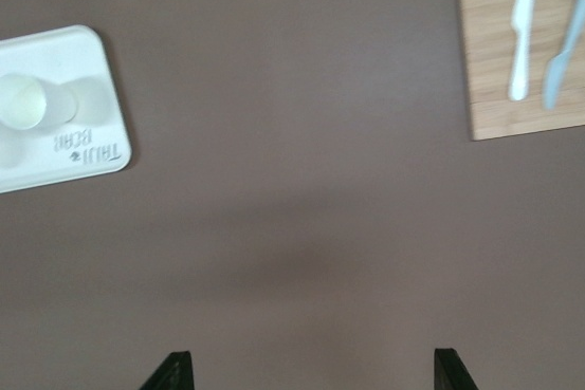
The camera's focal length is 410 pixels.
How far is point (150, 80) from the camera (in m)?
0.63
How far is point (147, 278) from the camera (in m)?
0.69
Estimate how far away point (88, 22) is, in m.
0.61
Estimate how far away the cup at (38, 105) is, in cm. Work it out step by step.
True size: about 7.2 cm
Endpoints: (38, 78), (38, 126)
Size in the image = 126 - 78 = 48 px
Depth = focal length * true size / size in the image = 410 * 7.2 / 48 = 61.5 cm
